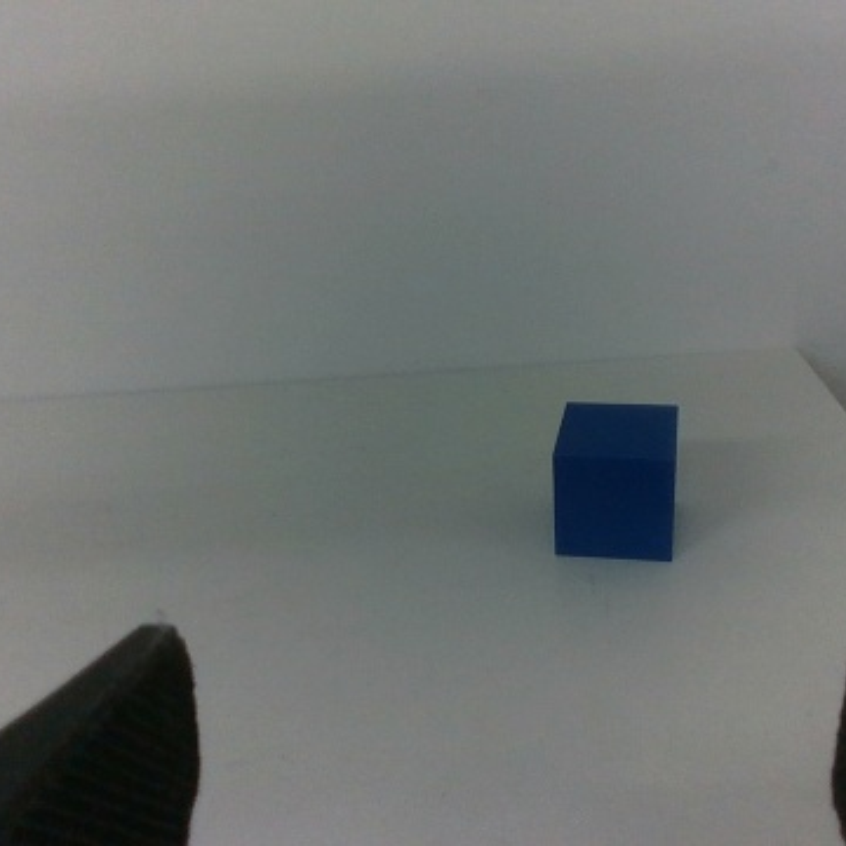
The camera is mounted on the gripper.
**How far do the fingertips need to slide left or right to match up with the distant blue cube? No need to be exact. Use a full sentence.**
Relative to the jaws, the side-to-side position of the distant blue cube is 59 mm to the right.

